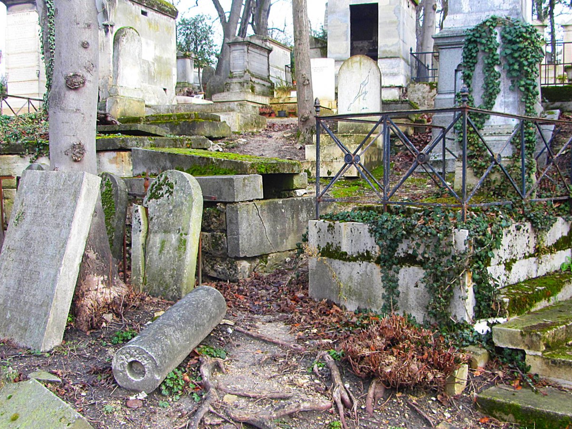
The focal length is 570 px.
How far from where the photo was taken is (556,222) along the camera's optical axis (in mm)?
5129

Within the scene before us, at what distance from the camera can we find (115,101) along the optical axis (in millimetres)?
11787

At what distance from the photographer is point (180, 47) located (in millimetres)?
27808

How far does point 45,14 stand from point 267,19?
46.8ft

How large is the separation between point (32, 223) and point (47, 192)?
0.28 m

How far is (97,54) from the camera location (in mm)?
5632

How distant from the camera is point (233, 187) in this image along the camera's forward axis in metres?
6.12

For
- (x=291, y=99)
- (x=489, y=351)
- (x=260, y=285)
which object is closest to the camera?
(x=489, y=351)

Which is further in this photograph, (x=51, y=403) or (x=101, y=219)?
(x=101, y=219)

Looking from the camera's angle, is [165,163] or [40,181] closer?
[40,181]

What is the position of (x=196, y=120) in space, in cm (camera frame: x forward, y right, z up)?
(1041, -161, 171)

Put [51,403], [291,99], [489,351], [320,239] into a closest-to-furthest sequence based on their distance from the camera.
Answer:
[51,403], [489,351], [320,239], [291,99]

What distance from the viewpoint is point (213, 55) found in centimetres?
2835

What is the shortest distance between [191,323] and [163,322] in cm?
22

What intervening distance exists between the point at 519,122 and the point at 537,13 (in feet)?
77.3

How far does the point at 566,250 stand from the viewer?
17.6ft

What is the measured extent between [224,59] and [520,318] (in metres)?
20.8

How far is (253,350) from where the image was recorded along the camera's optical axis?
178 inches

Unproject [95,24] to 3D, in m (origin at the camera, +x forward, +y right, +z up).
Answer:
(5.59, -1.83, 1.83)

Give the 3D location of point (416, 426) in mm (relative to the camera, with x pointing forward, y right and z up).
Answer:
(3590, 832, -1352)

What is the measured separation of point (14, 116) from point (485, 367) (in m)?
11.2

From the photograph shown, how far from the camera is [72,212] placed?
14.8ft
